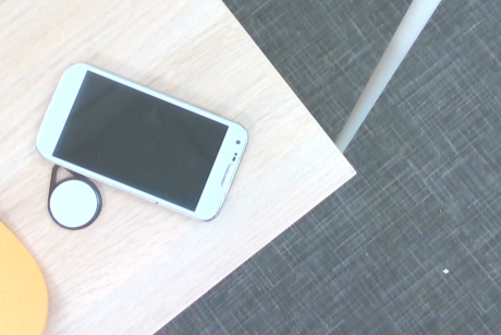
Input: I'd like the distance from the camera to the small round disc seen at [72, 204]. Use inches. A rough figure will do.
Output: about 17 inches
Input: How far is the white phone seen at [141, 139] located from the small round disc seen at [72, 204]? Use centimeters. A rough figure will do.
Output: about 6 centimeters
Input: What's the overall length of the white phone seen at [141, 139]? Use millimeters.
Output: about 127 millimeters
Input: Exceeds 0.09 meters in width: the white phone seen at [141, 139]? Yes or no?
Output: no
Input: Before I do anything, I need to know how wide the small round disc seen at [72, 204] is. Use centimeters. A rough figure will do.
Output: about 4 centimeters
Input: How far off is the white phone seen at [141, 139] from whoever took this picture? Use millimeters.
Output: about 422 millimeters
